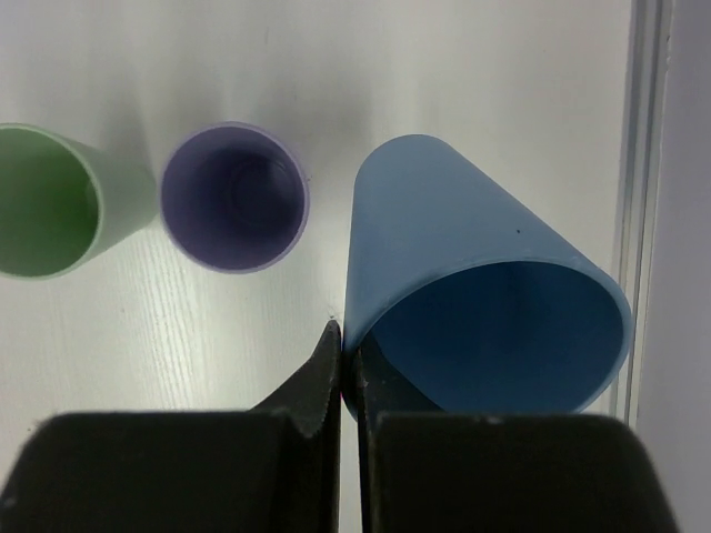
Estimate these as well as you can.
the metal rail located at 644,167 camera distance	410 mm
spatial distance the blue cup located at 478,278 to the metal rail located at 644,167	325 mm
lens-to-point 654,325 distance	451 mm
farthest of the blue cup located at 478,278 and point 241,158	point 241,158
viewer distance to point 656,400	460 mm
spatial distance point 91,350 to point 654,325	555 mm
